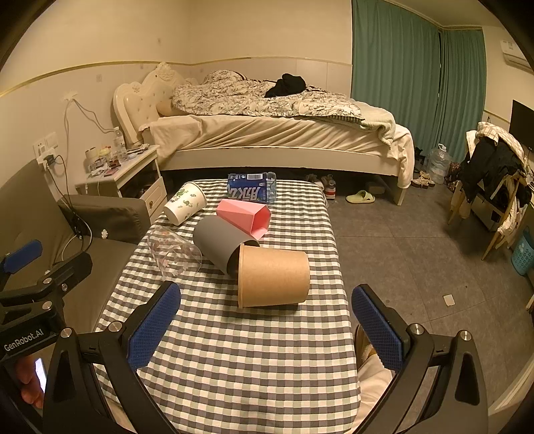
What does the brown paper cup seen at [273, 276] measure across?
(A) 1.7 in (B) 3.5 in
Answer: B
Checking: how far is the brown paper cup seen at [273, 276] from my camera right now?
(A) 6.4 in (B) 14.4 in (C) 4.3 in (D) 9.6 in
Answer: D
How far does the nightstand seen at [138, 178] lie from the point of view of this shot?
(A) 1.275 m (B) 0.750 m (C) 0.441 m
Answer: A
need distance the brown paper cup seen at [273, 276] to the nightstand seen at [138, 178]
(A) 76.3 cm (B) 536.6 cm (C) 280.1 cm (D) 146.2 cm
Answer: D
